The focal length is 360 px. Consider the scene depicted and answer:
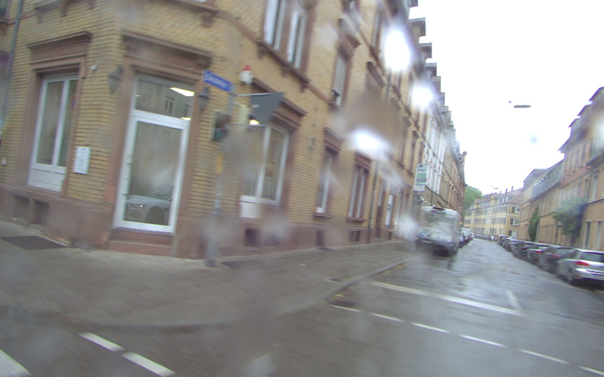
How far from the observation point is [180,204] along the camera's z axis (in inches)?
282

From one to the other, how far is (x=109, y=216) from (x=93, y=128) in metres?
1.64

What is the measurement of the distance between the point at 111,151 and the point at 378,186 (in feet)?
46.1

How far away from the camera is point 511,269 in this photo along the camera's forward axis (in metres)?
16.4

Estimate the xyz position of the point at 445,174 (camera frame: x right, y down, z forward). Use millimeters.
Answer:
(18643, -1754, 46261)

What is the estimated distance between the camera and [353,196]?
1603 centimetres

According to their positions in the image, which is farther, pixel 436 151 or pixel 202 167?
pixel 436 151

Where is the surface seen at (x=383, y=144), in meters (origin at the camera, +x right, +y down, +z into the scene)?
(4.25, -2.16, 18.68)

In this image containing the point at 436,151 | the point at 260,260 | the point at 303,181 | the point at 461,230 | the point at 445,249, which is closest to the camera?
the point at 260,260

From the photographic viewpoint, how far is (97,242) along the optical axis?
21.9 feet

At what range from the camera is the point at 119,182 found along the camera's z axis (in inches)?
275

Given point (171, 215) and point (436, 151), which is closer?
point (171, 215)

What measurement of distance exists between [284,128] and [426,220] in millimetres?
11903

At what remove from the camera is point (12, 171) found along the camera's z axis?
8.57 metres

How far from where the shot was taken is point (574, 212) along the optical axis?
27.9 metres

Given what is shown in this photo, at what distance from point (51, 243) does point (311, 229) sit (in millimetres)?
6988

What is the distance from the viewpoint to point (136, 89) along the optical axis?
7.28m

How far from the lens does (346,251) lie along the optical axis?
13072mm

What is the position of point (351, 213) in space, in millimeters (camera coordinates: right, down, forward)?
(2238, 1098, 16017)

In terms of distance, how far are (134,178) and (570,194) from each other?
38581 millimetres

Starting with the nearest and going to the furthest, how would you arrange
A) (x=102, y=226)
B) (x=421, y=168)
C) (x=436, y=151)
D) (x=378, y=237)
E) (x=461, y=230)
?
(x=102, y=226), (x=378, y=237), (x=461, y=230), (x=421, y=168), (x=436, y=151)

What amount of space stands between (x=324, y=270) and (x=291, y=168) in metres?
3.07

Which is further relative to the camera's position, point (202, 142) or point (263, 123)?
point (202, 142)
